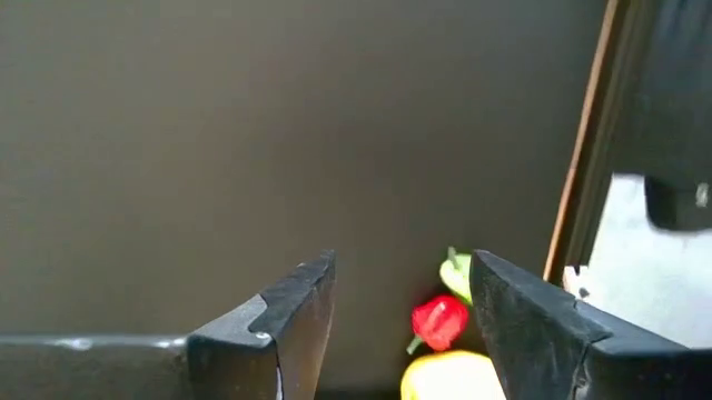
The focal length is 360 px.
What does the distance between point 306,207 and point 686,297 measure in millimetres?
335

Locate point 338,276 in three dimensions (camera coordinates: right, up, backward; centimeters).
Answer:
(-1.3, -4.6, -23.2)

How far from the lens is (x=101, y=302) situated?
205 millimetres

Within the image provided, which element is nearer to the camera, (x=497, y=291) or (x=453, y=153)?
(x=497, y=291)

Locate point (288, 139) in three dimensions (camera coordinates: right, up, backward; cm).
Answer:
(-4.0, 3.6, -20.2)

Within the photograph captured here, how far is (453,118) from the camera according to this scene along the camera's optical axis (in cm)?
21.9

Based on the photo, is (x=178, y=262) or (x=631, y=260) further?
(x=631, y=260)

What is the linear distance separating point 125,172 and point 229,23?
0.10 m

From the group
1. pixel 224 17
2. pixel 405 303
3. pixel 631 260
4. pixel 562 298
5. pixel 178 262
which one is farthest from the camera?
pixel 631 260

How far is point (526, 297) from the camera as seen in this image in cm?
7.1

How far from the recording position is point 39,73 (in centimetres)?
17.0

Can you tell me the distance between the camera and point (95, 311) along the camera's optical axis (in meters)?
0.21

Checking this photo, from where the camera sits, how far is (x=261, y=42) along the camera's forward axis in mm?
186

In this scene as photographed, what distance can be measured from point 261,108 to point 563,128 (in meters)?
0.19

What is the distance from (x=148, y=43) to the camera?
176 millimetres

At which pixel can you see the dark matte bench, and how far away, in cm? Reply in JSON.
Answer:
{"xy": [223, 145], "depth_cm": 19.6}

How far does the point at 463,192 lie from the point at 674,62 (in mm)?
166

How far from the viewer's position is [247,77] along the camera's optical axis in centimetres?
18.9
